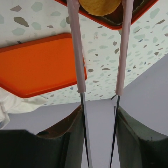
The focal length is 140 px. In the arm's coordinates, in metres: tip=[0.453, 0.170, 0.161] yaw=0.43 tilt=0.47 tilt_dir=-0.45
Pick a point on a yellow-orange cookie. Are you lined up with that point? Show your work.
Yellow-orange cookie: at (99, 6)
Going straight down, the gripper lands at: (70, 10)
Gap right in the picture ≈ 0.024 m
Gap up in the picture ≈ 0.052 m
Picture right, in the arm's axes = (cos(yaw), sin(yaw)) = (cos(0.43), sin(0.43)) = (0.909, 0.417)
Picture up, in the arm's axes = (-sin(yaw), cos(yaw)) = (-0.417, 0.909)
Move = gap right × picture right + gap up × picture up = 0.024 × (0.909, 0.417) + 0.052 × (-0.417, 0.909) = (0.000, 0.057) m
Target = tip + move = (0.453, 0.170) + (0.000, 0.057) = (0.453, 0.227) m
Length of the move = √(0.000² + 0.057²) = 0.057 m
Lined up (within 0.02 m)? 0.057 ≥ 0.02, so no
